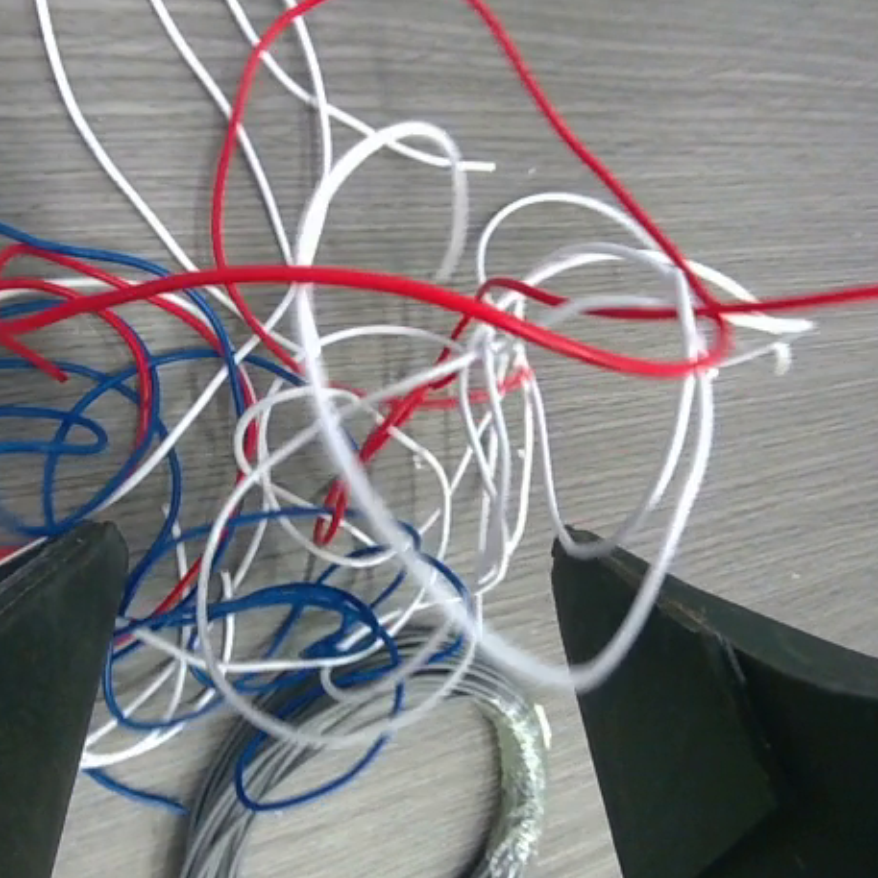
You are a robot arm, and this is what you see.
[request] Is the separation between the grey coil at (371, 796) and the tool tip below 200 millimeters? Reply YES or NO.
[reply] YES
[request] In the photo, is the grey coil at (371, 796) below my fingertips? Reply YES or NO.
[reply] YES
